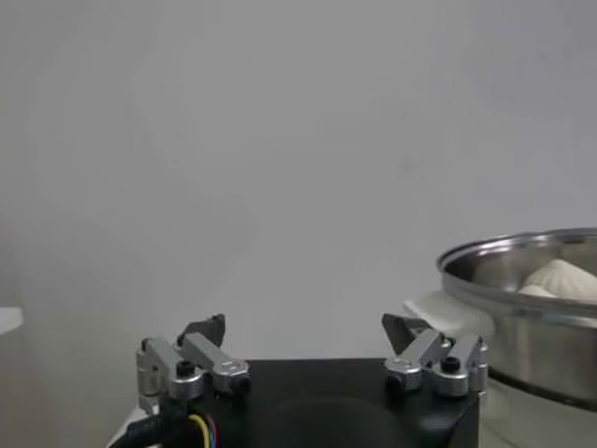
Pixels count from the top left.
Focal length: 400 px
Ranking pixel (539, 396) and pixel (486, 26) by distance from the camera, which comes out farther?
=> pixel (486, 26)
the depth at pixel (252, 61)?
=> 65 cm
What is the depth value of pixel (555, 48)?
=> 64 cm
